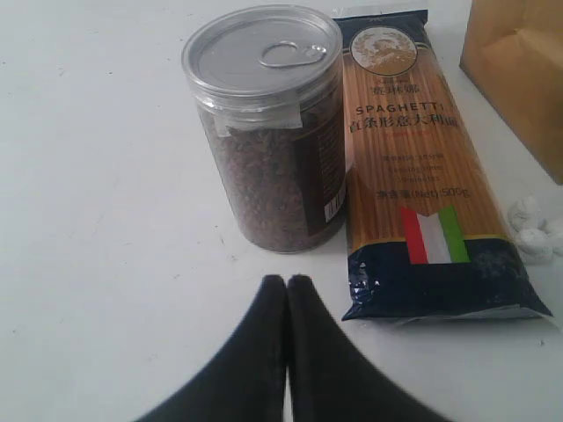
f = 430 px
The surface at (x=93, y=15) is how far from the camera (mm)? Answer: About 525 mm.
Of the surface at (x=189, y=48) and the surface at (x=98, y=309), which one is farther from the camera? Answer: The surface at (x=98, y=309) is farther.
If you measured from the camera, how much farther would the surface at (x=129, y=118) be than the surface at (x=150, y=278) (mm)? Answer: Estimated 114 mm.
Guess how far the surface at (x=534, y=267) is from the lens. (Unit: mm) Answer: Estimated at 236 mm.
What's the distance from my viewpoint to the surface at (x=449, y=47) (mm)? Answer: I'd say 390 mm.
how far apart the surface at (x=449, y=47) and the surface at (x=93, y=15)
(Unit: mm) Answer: Best guess: 407 mm.
